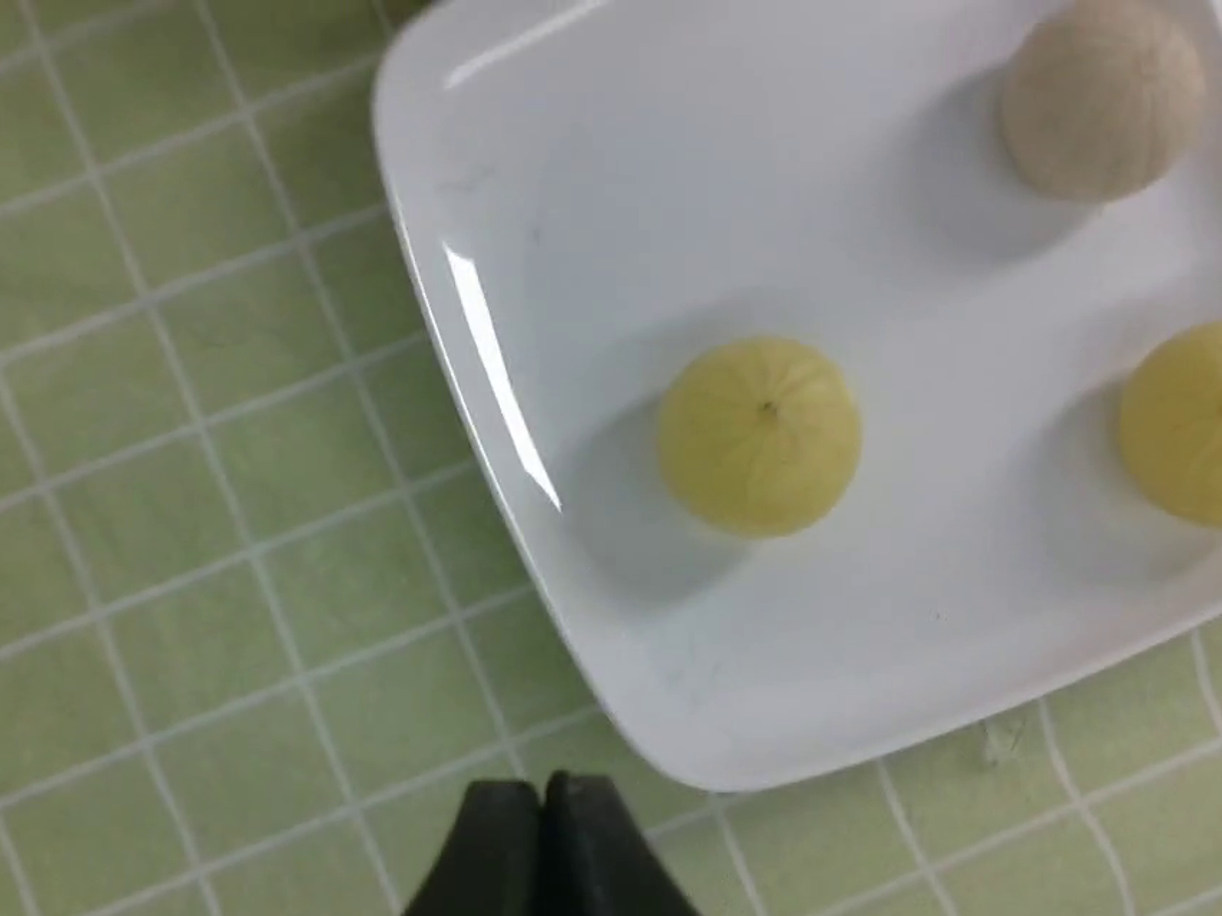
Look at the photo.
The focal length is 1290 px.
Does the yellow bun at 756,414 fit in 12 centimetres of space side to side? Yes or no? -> Yes.
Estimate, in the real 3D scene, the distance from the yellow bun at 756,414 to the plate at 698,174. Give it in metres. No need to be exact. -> About 0.11 metres.
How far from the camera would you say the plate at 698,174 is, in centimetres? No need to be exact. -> About 42 centimetres.
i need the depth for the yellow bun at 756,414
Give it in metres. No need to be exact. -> About 0.35 metres.
